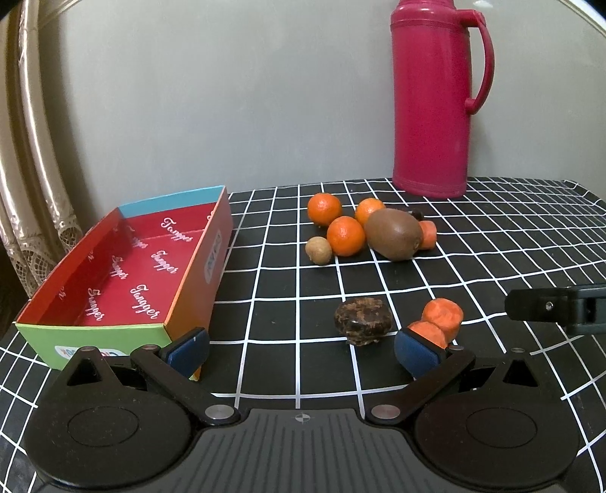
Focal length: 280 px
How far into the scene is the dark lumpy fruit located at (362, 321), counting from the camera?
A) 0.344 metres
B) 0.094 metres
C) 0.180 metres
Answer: C
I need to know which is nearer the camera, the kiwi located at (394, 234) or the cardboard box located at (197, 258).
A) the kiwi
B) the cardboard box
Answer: B
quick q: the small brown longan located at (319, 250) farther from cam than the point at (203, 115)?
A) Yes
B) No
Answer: B
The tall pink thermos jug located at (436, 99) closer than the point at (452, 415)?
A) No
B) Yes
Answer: A
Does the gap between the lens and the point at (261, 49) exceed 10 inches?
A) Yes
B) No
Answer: A
